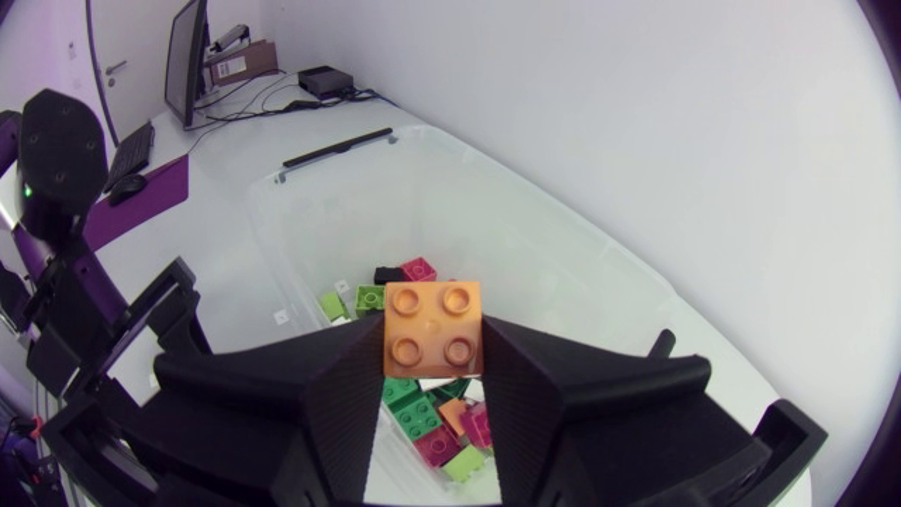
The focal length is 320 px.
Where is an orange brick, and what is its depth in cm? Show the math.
Position in the image: (432, 309)
Edge pixels: (432, 282), (432, 375)
Span in the image = 375 - 282 = 93 px
True span ~ 2.9 cm
Depth = focal length * true span / span in the image = 320 * 2.9 / 93 = 10.0 cm
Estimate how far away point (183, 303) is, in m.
0.139
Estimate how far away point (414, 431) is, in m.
0.228
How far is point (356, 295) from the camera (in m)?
0.332
